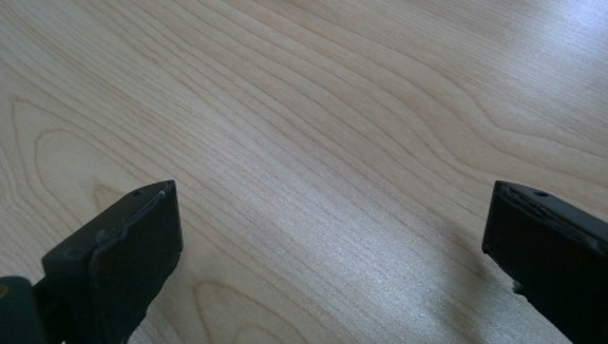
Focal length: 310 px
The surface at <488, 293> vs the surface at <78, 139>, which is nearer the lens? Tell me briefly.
Looks like the surface at <488, 293>.
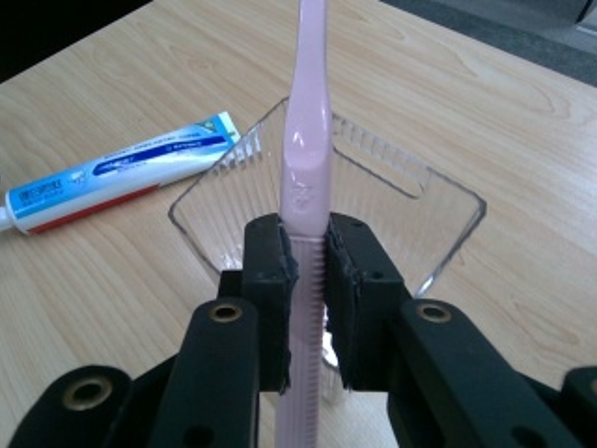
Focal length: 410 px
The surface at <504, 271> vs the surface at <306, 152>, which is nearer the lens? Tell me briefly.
Looks like the surface at <306, 152>.
